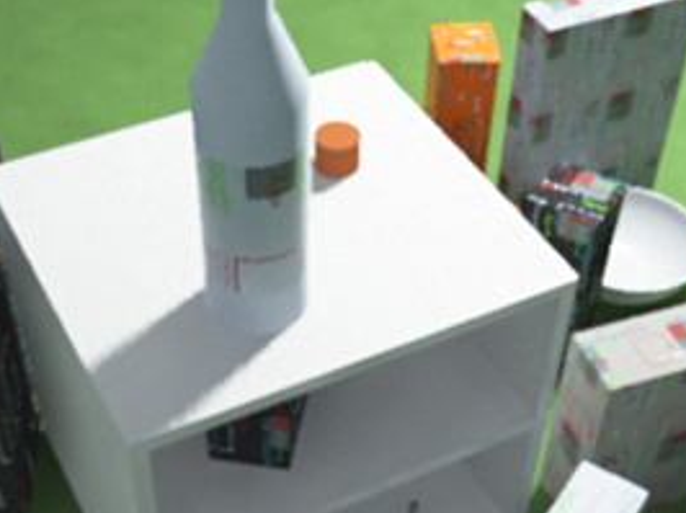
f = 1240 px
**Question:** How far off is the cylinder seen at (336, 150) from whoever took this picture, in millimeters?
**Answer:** 992 millimetres

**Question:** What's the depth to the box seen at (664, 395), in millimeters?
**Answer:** 1046 millimetres

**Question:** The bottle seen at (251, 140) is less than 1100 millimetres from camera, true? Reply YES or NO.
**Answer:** YES

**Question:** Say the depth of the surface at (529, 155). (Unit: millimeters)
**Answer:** 1372 millimetres

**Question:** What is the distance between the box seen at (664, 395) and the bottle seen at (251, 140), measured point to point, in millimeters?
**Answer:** 473 millimetres

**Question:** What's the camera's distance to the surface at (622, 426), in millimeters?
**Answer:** 1055 millimetres

